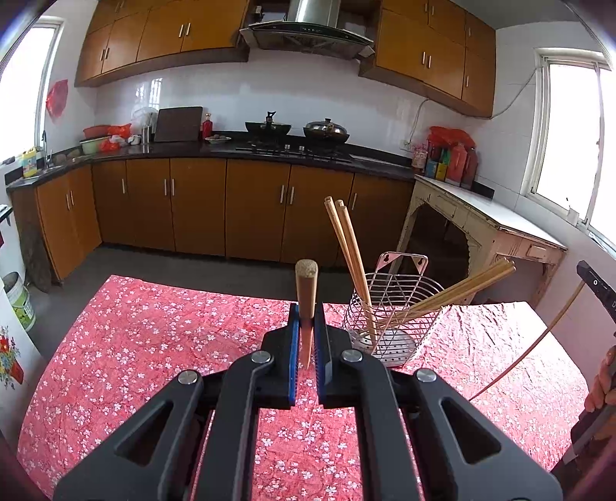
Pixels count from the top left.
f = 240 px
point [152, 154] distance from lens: 1.2 m
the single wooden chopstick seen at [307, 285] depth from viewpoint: 0.1 m
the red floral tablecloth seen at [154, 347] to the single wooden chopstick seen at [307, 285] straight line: 0.3 m
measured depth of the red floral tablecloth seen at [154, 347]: 0.3 m
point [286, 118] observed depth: 1.6 m
